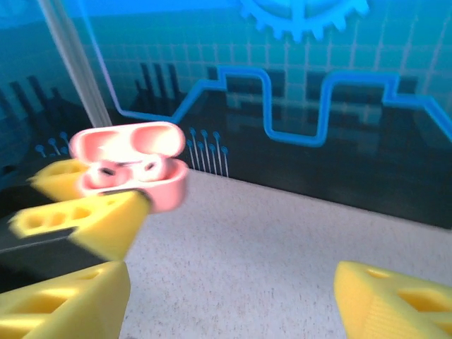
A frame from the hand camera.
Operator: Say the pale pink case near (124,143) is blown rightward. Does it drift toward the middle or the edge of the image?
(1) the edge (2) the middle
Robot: (2) the middle
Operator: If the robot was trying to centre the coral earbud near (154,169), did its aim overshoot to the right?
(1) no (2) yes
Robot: (2) yes
